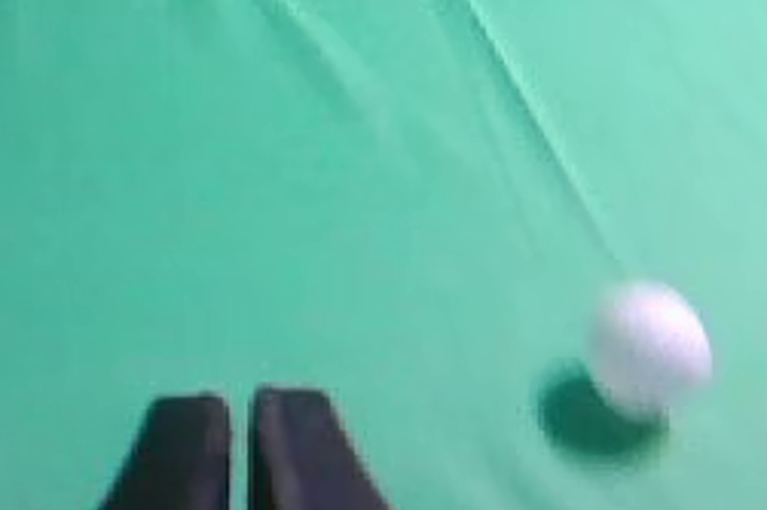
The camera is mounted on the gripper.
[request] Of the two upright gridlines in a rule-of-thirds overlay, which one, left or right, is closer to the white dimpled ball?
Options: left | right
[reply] right
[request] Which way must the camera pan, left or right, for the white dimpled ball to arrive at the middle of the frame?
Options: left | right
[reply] right
